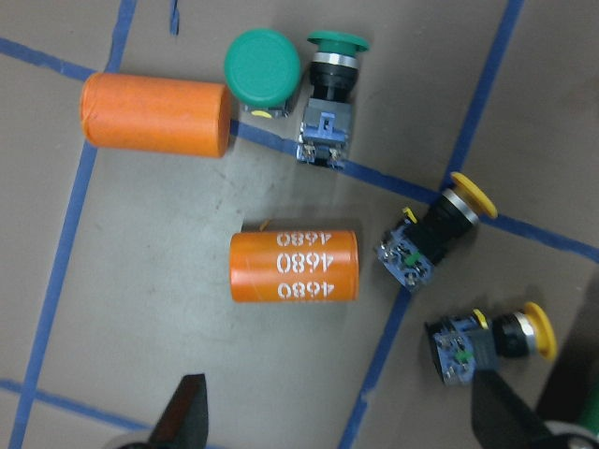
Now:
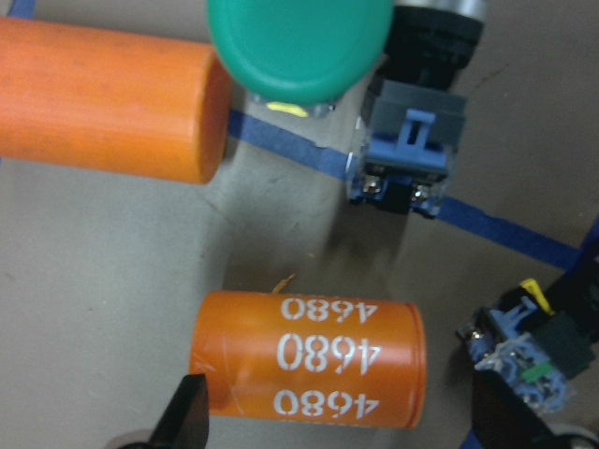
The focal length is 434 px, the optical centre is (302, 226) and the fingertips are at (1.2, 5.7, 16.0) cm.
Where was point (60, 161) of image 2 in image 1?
[143, 147]
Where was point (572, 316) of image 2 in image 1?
[431, 226]
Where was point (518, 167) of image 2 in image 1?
[396, 145]
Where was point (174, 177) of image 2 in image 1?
[204, 153]
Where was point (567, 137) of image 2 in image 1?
[420, 126]
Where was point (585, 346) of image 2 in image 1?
[440, 243]
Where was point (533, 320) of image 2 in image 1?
[409, 230]
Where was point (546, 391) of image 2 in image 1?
[420, 270]
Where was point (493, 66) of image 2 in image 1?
[375, 89]
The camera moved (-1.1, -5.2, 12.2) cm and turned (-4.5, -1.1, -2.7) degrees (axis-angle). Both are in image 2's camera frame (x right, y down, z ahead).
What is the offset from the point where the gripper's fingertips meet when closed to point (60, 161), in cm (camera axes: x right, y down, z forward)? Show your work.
Match in image 1: (143, 147)
Lens distortion: small
Corrected for the turn = (143, 147) rotated by (4.5, 1.1, 2.7) degrees = (154, 105)
Disparity in x = 154 − 60 = 94 px
Pixels from centre = 154 − 302 = -148 px
Depth = (focal length × move right − pixels from centre × move ahead) ÷ disparity = (434 × (-1.1) − (-148) × 12.2) ÷ 94 = (-477.4 − (-1805.6)) ÷ 94 = 1328.2 ÷ 94 = 14.1 cm
Right of the camera = (x − centre x) × depth ÷ focal length = (60 − 302) × 14.1 ÷ 434 = -7.9 cm
Down from the camera = (y − centre y) × depth ÷ focal length = (161 − 226) × 14.1 ÷ 434 = -2.1 cm
From the fingertips = (right, down, depth) − fingertips = (-7.9, -2.1, 14.1) − (1.2, 5.7, 16.0) = (-9.1, -7.8, -1.9) cm
Between the fingers? no
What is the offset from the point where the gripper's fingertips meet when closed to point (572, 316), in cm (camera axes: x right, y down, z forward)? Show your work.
Match in image 1: (431, 226)
Lens distortion: small
Corrected for the turn = (431, 226) rotated by (4.5, 1.1, 2.7) degrees = (441, 198)
Disparity in x = 441 − 572 = -131 px
Pixels from centre = 441 − 302 = 139 px
Depth = (focal length × move right − pixels from centre × move ahead) ÷ disparity = (434 × (-1.1) − 139 × 12.2) ÷ (-131) = (-477.4 − 1695.8) ÷ (-131) = -2173.2 ÷ (-131) = 16.6 cm
Right of the camera = (x − centre x) × depth ÷ focal length = (572 − 302) × 16.6 ÷ 434 = 10.3 cm
Down from the camera = (y − centre y) × depth ÷ focal length = (316 − 226) × 16.6 ÷ 434 = 3.4 cm
From the fingertips = (right, down, depth) − fingertips = (10.3, 3.4, 16.6) − (1.2, 5.7, 16.0) = (9.1, -2.3, 0.6) cm
Between the fingers? no
